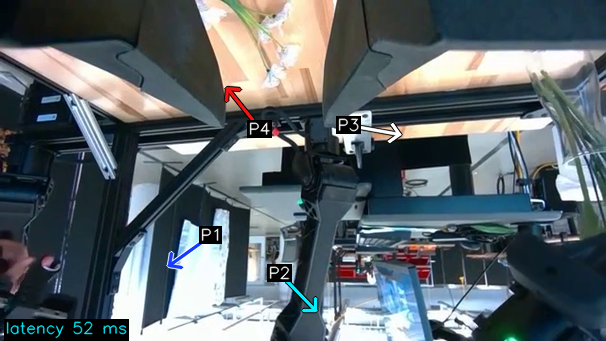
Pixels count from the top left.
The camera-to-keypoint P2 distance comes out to 0.45 meters.
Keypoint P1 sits 3.39 meters from the camera.
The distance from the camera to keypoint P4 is 0.45 meters.
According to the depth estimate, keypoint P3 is 0.60 meters from the camera.
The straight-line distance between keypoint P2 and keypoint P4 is 0.35 meters.
